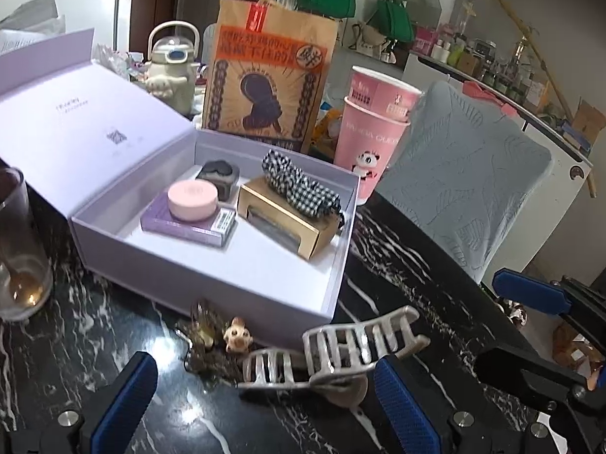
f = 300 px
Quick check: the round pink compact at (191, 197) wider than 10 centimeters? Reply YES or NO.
NO.

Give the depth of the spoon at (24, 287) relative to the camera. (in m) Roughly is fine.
Estimated at 0.19 meters.

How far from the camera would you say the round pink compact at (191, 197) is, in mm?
Estimated at 279 millimeters.

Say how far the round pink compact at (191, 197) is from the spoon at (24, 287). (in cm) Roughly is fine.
roughly 17 centimeters

